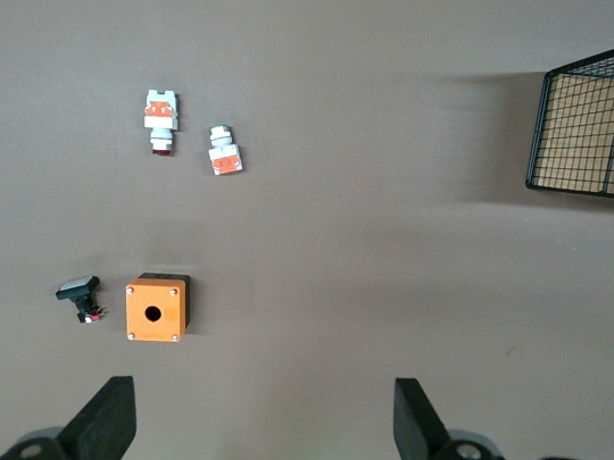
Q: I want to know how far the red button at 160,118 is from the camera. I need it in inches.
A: 22.5 inches.
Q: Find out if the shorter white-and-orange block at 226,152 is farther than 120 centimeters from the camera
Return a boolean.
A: False
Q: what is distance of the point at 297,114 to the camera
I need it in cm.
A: 60.4 centimeters.
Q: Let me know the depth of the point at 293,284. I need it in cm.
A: 64.2 centimeters.
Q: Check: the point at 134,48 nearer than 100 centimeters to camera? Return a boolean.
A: True
